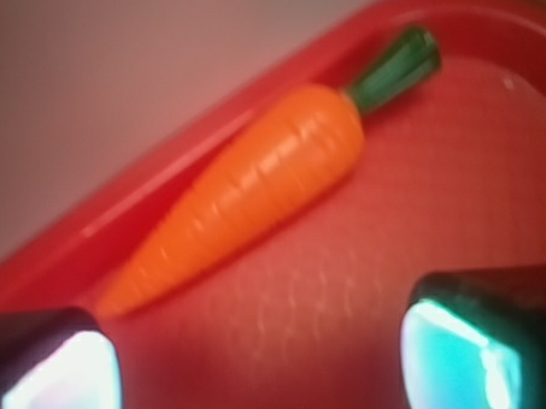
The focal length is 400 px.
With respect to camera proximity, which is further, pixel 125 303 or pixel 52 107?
pixel 125 303

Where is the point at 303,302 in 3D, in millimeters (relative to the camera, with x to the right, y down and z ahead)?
(9, 29, 120)

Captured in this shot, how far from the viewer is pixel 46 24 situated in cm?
7.5

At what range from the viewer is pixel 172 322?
120 millimetres

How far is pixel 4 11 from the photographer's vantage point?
0.223ft

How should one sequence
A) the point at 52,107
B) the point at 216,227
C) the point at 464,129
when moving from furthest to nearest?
1. the point at 464,129
2. the point at 216,227
3. the point at 52,107

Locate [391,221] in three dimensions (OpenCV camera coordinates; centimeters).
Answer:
(3.7, 0.6, 12.5)

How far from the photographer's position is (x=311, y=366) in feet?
0.38

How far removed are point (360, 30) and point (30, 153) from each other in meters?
0.10

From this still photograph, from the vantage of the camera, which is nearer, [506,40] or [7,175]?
[7,175]

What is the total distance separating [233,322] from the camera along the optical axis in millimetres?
119

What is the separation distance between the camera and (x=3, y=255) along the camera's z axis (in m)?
0.11

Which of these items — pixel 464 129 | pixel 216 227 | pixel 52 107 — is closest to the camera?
pixel 52 107

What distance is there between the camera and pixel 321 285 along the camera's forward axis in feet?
0.40

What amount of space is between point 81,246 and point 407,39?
11.2 centimetres

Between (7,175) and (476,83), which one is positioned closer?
(7,175)

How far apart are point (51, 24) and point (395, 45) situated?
0.09m

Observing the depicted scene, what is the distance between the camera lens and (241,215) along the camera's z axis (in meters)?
0.11

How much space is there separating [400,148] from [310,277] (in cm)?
5.2

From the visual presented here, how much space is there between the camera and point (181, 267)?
112 millimetres

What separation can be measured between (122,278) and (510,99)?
14.1cm

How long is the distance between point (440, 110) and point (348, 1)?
4.8 cm

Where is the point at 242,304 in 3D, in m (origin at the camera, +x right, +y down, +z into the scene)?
(-0.009, 0.030, 0.120)
